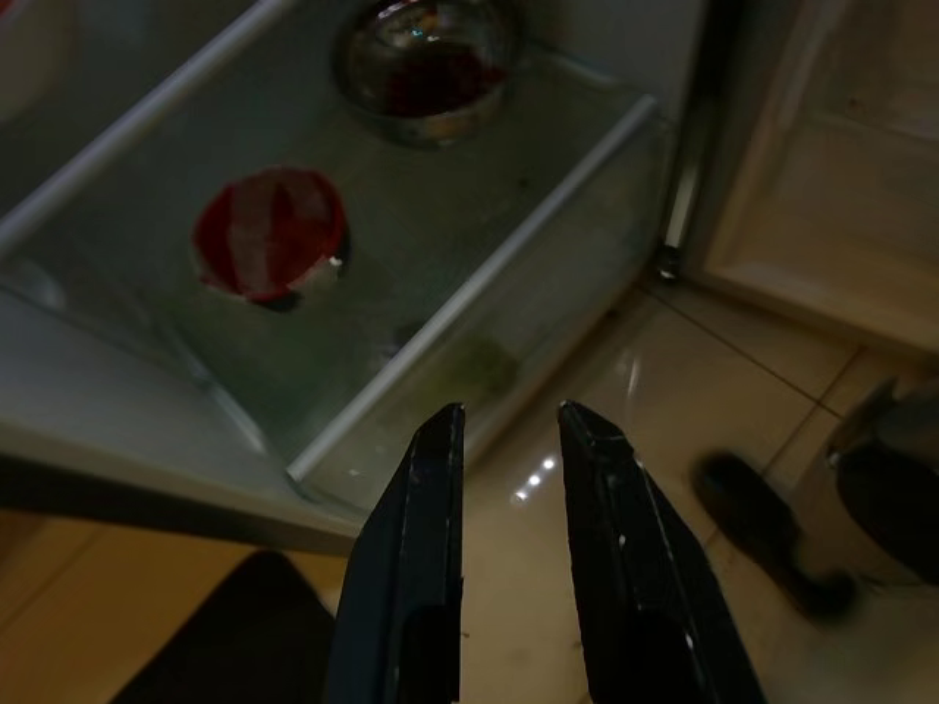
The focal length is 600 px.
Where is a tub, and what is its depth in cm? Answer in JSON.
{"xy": [267, 236], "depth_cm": 49.0}
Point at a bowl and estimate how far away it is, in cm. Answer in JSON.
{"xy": [427, 66], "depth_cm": 54.2}
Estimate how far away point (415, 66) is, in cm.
54.0
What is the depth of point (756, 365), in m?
0.744
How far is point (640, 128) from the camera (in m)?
0.552
